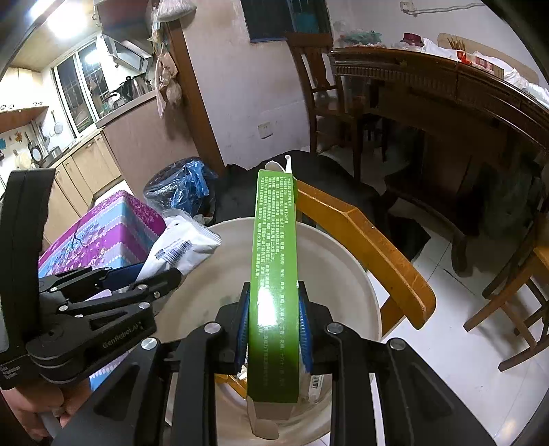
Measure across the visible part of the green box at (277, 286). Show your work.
Physical size ≈ 2.4 cm
Endpoints: (250, 286), (297, 286)
Size in pixels = 297 - 250 = 47 px
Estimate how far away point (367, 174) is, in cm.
117.6
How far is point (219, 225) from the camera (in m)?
0.25
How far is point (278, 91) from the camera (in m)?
1.06
